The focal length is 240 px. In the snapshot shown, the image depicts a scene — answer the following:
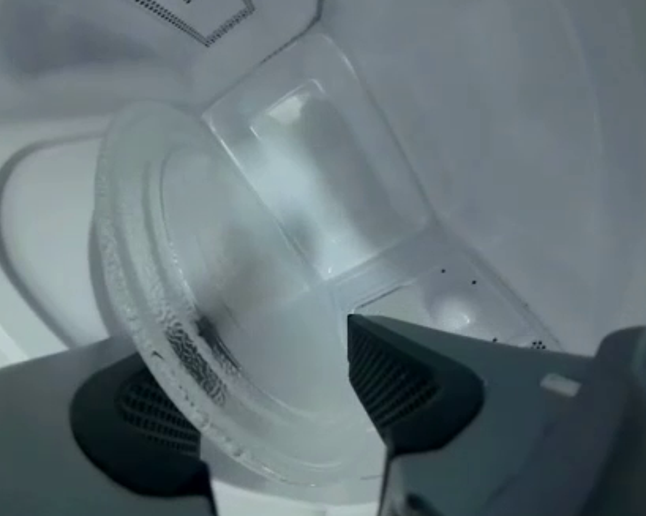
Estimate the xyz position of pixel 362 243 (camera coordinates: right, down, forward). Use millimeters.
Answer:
(51, -18, 311)

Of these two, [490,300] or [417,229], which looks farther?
[417,229]

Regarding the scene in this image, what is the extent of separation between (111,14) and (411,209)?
1.055 feet

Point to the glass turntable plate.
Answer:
[258, 264]

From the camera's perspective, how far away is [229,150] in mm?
236

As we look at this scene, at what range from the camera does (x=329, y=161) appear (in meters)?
0.256

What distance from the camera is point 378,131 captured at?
9.23 inches

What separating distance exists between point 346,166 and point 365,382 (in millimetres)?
227

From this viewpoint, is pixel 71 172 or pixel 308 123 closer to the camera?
pixel 71 172

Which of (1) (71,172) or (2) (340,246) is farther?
(2) (340,246)

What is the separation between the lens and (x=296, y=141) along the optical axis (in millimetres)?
241

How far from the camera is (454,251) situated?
0.810 ft

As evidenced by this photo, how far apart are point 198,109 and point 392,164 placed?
0.223m

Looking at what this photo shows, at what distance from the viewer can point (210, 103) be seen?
0.646 feet

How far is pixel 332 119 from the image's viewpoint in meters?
0.228

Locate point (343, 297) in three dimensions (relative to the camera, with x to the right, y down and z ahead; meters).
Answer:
(0.025, 0.049, 0.299)

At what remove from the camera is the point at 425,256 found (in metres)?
0.269

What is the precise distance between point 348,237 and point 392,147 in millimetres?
123
